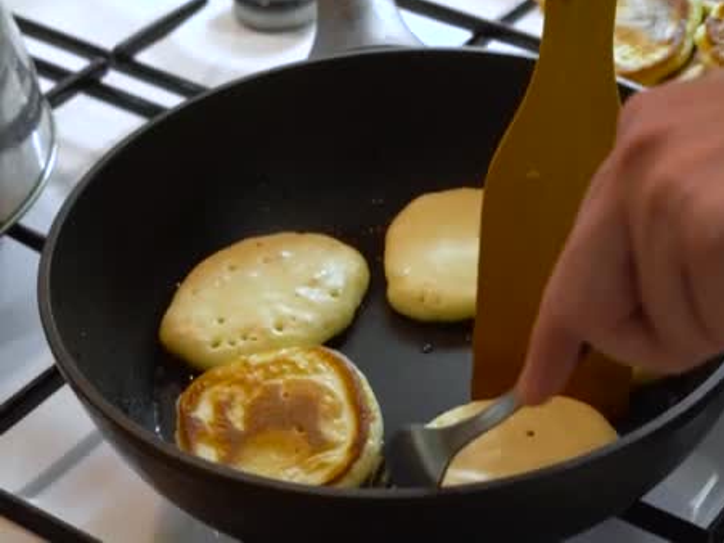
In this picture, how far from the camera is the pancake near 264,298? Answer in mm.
711
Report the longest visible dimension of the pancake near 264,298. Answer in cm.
7.8
